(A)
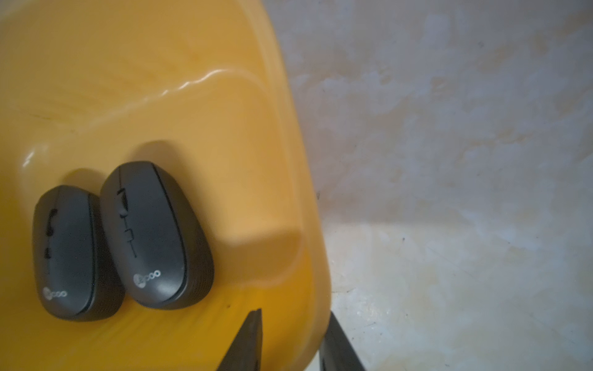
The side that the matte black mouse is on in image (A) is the left.
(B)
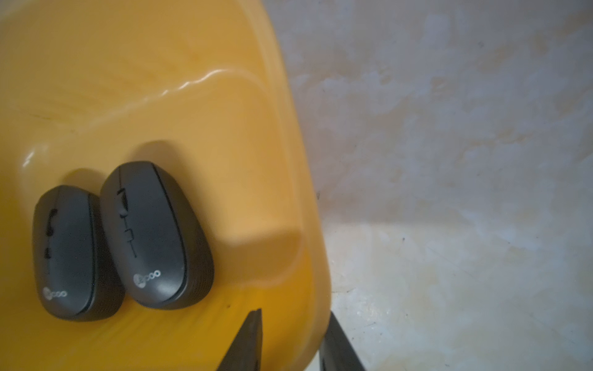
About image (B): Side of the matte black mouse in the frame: left.
